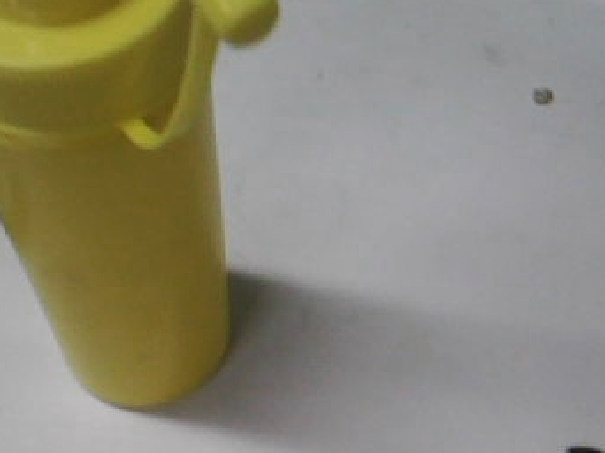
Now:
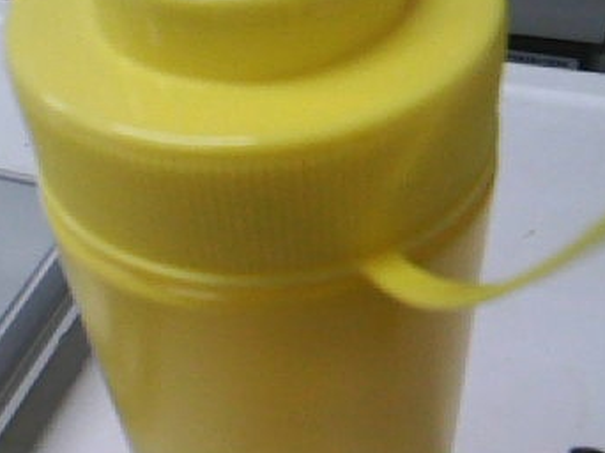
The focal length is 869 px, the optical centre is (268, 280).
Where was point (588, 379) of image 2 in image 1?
[351, 187]
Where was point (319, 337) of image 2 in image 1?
[106, 162]
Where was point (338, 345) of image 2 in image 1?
[119, 167]
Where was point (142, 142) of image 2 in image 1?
out of view
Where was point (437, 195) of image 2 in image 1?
[158, 84]
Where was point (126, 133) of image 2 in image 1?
out of view
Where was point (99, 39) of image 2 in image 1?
out of view
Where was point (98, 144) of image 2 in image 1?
out of view
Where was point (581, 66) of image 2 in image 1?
out of view
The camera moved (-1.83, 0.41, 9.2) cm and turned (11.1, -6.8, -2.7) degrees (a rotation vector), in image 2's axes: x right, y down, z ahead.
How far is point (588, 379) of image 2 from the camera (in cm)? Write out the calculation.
Match in image 1: (351, 187)
Lens distortion: small
Corrected for the turn = (351, 187) rotated by (-11.1, 6.8, 2.7) degrees = (457, 362)
Shift in x = 457 − 588 = -131 px
Pixels from centre = 457 − 268 = 189 px
Depth = (focal length × move right − pixels from centre × move ahead) / shift = (869 × (-1.83) − 189 × 9.2) / (-131) = (-1590.27 − 1738.8) / (-131) = -3329.07 / (-131) = 25.4 cm
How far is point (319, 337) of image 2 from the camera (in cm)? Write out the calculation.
Match in image 1: (106, 162)
Lens distortion: small
Corrected for the turn = (106, 162) rotated by (-11.1, 6.8, 2.7) degrees = (214, 327)
Shift in x = 214 − 319 = -105 px
Pixels from centre = 214 − 268 = -54 px
Depth = (focal length × move right − pixels from centre × move ahead) / shift = (869 × (-1.83) − (-54) × 9.2) / (-105) = (-1590.27 − (-496.8)) / (-105) = -1093.47 / (-105) = 10.4 cm
